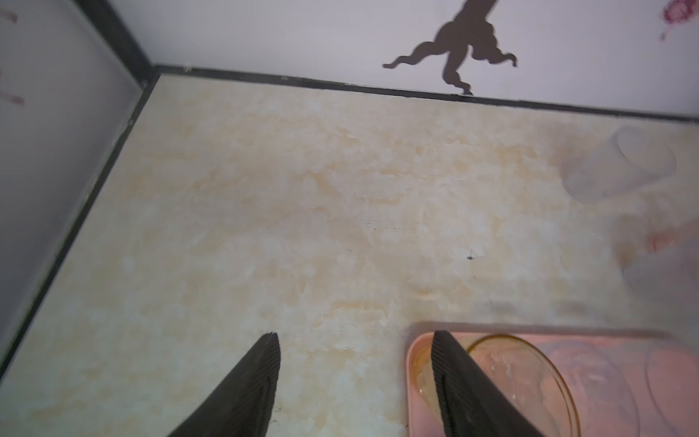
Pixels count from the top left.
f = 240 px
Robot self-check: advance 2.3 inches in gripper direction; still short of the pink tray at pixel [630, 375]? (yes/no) yes
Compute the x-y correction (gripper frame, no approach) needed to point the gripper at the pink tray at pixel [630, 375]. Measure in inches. 13.4 right, then 8.6 down
